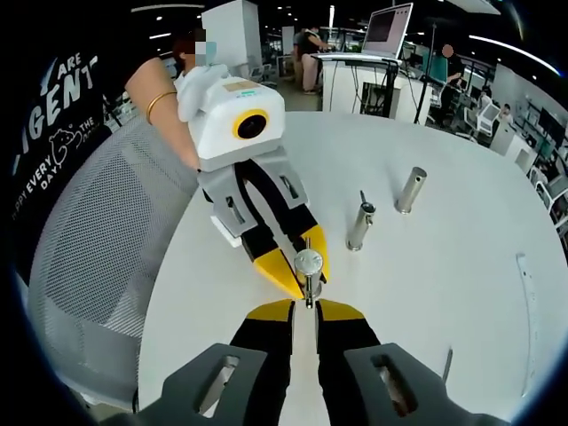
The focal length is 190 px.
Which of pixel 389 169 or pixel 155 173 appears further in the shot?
pixel 389 169

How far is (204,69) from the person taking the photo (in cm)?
9.7

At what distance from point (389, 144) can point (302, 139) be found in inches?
7.22

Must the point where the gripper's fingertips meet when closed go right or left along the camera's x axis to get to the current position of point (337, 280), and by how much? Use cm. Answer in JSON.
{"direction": "right", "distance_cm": 3.8}

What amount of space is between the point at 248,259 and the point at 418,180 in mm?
211

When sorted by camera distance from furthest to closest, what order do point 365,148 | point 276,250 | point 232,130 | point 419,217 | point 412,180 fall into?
point 365,148
point 419,217
point 412,180
point 276,250
point 232,130

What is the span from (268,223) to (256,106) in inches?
5.65

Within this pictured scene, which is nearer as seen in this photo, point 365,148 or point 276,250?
point 276,250

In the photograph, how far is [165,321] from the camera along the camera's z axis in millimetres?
147

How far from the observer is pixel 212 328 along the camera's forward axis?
148 mm

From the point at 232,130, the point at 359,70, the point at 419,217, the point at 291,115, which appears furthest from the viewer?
the point at 359,70

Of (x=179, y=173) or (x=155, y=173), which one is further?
(x=179, y=173)

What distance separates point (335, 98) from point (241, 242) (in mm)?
1952

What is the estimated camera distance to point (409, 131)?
15.11 inches

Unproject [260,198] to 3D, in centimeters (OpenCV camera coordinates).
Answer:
(-4.8, -2.7, 25.4)

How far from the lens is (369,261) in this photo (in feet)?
0.613

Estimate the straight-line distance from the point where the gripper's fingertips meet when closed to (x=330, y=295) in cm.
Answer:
5.4

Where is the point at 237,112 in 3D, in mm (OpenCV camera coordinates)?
(-37, -68, 103)

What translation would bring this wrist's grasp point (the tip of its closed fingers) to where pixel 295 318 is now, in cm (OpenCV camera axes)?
(-0.4, 3.1, 3.0)

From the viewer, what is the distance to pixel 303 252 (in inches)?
5.02

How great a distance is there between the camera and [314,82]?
2.891 metres

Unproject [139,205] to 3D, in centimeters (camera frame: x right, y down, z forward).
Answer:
(-23.7, -1.9, 21.3)

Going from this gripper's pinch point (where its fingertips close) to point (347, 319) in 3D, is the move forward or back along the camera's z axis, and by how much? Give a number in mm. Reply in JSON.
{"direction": "back", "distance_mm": 48}

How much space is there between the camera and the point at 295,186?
167 millimetres

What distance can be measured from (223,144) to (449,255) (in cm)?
27.5

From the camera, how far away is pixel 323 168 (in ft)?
0.945

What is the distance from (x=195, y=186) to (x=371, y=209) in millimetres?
285
